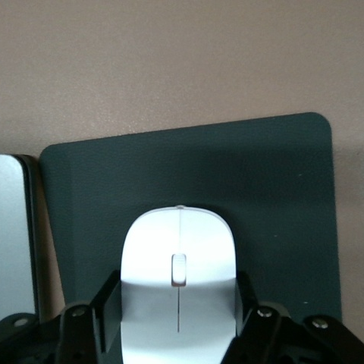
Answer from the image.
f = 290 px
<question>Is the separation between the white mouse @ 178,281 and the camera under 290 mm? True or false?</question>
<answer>True</answer>
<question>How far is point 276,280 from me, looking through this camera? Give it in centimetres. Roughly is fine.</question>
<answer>17 cm</answer>
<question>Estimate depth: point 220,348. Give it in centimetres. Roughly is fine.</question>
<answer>15 cm</answer>
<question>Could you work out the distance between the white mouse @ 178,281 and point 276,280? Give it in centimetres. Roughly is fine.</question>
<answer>6 cm</answer>
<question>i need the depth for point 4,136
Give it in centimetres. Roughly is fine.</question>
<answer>17 cm</answer>
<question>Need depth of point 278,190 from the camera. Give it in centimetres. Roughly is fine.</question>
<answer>16 cm</answer>
